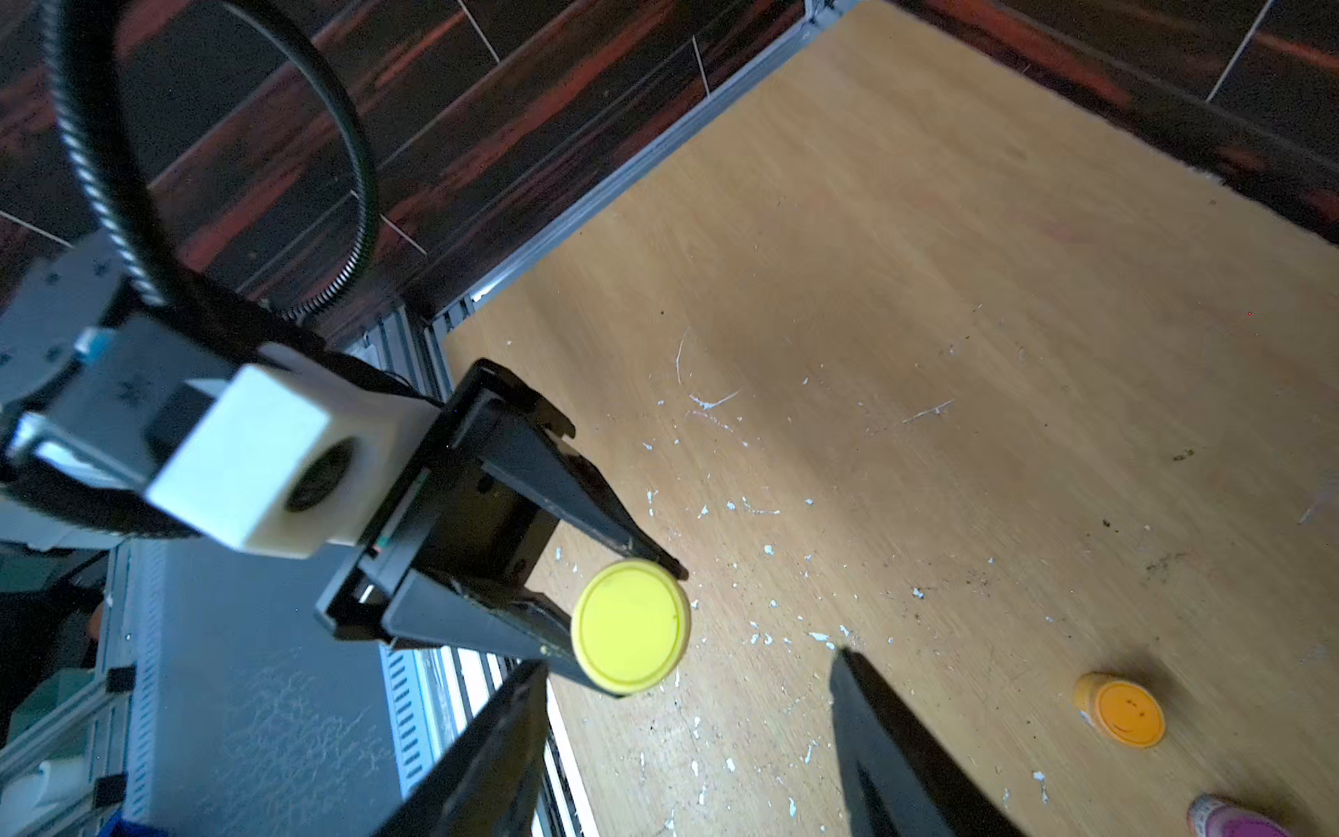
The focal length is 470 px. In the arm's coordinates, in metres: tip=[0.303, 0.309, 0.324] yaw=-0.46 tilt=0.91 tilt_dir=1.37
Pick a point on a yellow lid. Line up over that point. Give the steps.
Yellow lid: pixel (630, 617)
Spot straight below the gripper: (805, 646)
Error right in the image ≈ -0.024 m
Error up in the image ≈ 0.013 m
Image right, in the arm's axes = (cos(yaw), sin(yaw)) = (cos(-0.46), sin(-0.46)) = (0.896, -0.444)
Image up, in the arm's axes = (-sin(yaw), cos(yaw)) = (0.444, 0.896)
Move = error right · image right + error up · image up = -0.024 · (0.896, -0.444) + 0.013 · (0.444, 0.896) = (-0.016, 0.022) m
Target = tip + move = (0.303, 0.309) + (-0.016, 0.022) = (0.287, 0.331) m
Distance to move = √((-0.016)² + 0.022²) = 0.027 m
Lined up before moving (within 0.02 m)? 0.027 ≥ 0.02, so no
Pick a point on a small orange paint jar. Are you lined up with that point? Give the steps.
Small orange paint jar: pixel (1118, 707)
Spot straight below the gripper: (805, 646)
Error right in the image ≈ 0.179 m
Error up in the image ≈ -0.027 m
Image right, in the arm's axes = (cos(yaw), sin(yaw)) = (cos(-0.46), sin(-0.46)) = (0.896, -0.444)
Image up, in the arm's axes = (-sin(yaw), cos(yaw)) = (0.444, 0.896)
Move = error right · image right + error up · image up = 0.179 · (0.896, -0.444) + (-0.027) · (0.444, 0.896) = (0.148, -0.104) m
Target = tip + move = (0.303, 0.309) + (0.148, -0.104) = (0.451, 0.205) m
Distance to move = √(0.148² + (-0.104)²) = 0.181 m
Lined up (within 0.02 m)? 0.181 ≥ 0.02, so no
